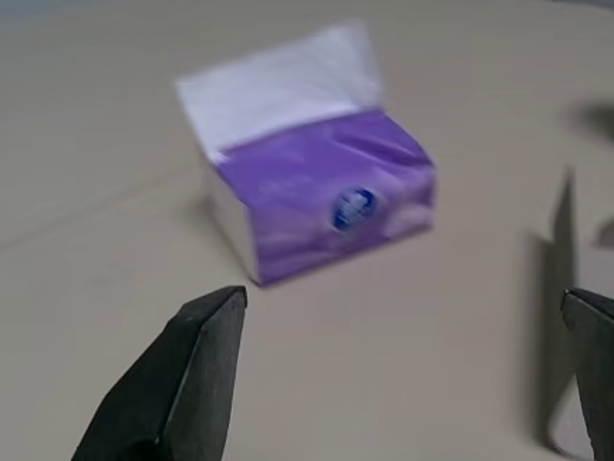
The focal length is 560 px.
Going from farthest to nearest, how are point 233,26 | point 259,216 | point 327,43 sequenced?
point 233,26
point 327,43
point 259,216

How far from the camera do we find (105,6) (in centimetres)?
90.7

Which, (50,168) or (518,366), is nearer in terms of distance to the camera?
(518,366)

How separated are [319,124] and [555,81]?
32.6 cm

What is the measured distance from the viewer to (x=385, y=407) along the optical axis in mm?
247

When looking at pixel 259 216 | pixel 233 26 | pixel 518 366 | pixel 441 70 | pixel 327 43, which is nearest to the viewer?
pixel 518 366

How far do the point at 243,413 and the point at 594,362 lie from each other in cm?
18.3

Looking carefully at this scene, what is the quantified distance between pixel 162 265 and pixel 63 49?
0.509 meters

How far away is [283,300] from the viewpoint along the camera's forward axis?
0.312 meters

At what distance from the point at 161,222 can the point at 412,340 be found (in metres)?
0.196

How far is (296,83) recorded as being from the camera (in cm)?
32.6

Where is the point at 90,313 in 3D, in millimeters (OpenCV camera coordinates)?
(-119, 46, 316)

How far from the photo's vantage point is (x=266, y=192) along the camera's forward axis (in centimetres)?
29.5

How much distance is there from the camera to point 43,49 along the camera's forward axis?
2.422 ft

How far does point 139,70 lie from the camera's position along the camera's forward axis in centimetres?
64.3

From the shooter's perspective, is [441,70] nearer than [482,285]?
No

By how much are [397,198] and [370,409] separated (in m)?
0.127

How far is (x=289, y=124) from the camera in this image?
0.327 meters

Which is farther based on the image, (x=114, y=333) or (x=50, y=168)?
(x=50, y=168)

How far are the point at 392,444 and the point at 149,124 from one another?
1.269 ft

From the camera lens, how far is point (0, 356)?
296 mm

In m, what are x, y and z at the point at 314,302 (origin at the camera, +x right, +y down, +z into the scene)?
(0.005, 0.040, 0.308)

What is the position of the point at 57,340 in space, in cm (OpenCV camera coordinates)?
(-13.1, 5.8, 30.2)
